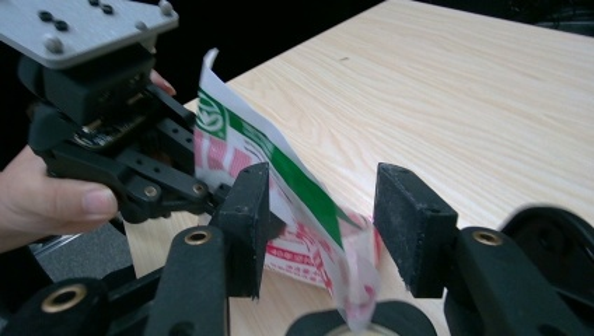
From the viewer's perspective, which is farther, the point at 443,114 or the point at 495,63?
the point at 495,63

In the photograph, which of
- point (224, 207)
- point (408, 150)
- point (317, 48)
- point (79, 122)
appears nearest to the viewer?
point (224, 207)

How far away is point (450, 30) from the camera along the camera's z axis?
46.1cm

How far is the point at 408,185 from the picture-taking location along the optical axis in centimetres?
8.6

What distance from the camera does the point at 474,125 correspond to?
324mm

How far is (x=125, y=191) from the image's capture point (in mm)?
146

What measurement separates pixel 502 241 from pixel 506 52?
1.424 ft

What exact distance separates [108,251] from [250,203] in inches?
52.99

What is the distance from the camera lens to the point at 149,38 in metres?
0.142

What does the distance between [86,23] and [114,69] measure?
0.76 inches

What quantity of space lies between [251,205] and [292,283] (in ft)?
0.649

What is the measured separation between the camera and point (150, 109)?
0.167m

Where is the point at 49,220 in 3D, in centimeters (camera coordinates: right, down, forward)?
(-13.4, 2.8, 16.5)

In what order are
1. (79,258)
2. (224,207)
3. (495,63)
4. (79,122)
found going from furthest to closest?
(79,258) → (495,63) → (79,122) → (224,207)

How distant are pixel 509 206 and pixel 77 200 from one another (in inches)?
12.10

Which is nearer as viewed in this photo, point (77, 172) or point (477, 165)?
point (77, 172)

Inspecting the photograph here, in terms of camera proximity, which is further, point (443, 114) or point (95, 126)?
point (443, 114)

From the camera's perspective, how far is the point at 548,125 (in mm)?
303

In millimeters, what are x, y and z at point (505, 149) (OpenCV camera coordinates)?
(205, -19, 295)

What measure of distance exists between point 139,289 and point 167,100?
0.139m

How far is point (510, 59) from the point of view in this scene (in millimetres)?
384

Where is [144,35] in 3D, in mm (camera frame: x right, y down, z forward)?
(-65, -58, 131)

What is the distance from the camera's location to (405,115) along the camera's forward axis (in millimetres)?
358
